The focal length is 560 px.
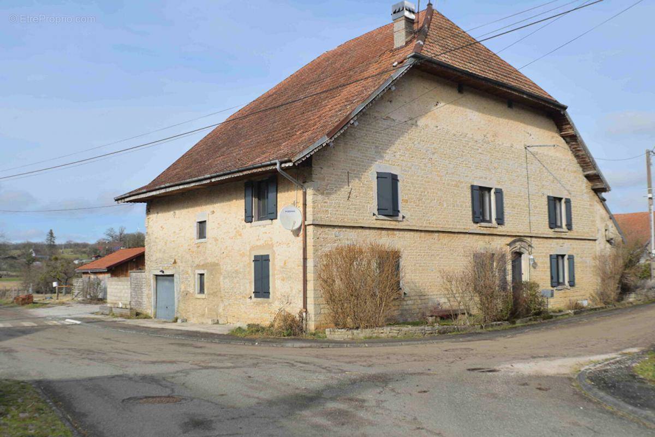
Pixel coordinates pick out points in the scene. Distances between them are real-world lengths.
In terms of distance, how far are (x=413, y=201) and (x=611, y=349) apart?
7.64 meters

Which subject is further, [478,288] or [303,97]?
[303,97]

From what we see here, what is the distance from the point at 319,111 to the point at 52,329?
11186mm

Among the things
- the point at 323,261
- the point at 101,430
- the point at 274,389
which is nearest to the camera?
the point at 101,430

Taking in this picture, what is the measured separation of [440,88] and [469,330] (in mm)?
8163

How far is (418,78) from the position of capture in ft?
58.7

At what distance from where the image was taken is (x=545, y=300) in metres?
19.3

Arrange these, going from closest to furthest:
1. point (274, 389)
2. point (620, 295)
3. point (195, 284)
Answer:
point (274, 389) < point (195, 284) < point (620, 295)

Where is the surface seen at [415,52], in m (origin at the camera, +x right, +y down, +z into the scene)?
(2.65, -4.99, 16.70)

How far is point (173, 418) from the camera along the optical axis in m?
6.21

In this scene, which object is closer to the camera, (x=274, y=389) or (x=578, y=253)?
(x=274, y=389)

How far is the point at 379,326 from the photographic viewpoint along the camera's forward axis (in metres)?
14.2

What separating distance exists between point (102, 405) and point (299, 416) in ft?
8.32

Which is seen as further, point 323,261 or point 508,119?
point 508,119

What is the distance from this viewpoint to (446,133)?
61.6ft

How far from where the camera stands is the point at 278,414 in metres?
6.29

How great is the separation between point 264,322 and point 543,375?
904 cm

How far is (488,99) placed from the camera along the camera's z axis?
2048cm

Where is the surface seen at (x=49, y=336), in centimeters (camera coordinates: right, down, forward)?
(-794, 337, 1591)

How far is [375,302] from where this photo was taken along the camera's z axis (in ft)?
46.5

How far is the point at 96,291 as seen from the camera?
37312 mm

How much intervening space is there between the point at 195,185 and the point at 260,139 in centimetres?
258

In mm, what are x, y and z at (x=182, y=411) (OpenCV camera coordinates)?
(-1695, 2249, 6480)
